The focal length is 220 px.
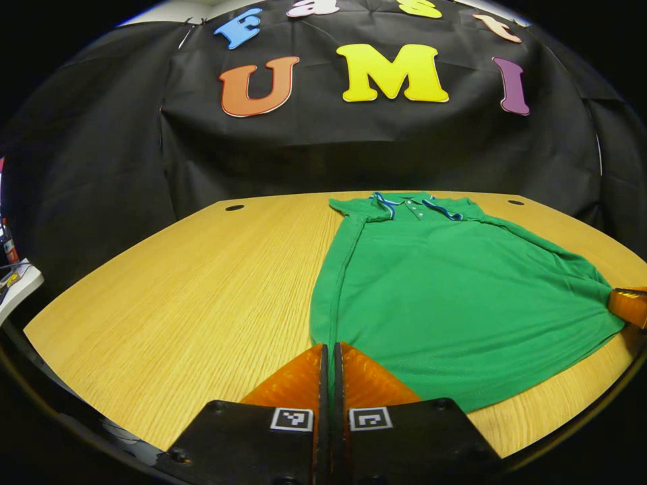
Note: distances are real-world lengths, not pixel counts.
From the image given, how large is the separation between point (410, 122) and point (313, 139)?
326 millimetres

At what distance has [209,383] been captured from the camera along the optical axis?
0.351ft

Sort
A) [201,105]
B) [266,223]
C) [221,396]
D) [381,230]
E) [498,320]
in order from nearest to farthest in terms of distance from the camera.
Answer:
1. [221,396]
2. [498,320]
3. [381,230]
4. [266,223]
5. [201,105]

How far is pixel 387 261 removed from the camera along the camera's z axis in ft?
0.79

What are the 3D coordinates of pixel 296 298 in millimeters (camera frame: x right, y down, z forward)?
(-26, 61, 201)

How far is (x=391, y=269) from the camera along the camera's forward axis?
0.22 metres

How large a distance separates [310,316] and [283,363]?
0.05 metres

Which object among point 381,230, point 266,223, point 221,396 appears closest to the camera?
point 221,396

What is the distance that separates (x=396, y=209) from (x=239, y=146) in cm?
62.0

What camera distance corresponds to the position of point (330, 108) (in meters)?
0.59

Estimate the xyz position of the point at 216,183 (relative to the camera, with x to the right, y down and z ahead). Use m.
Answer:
(-0.426, -0.265, 0.753)

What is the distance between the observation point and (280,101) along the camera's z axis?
0.60 meters

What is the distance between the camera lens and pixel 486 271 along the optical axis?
18.8cm

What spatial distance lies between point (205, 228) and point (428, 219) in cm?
46.3

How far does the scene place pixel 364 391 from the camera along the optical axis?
0.08 meters

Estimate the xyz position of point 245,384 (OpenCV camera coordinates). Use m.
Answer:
(-0.054, 0.109, 0.110)

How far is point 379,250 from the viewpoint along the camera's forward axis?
26.3 centimetres

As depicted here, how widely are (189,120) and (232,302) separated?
0.87 meters

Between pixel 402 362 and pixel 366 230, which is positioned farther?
pixel 366 230

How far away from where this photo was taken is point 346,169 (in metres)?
0.68

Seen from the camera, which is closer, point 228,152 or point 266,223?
point 266,223

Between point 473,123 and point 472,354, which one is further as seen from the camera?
point 473,123

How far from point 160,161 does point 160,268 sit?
69.1cm
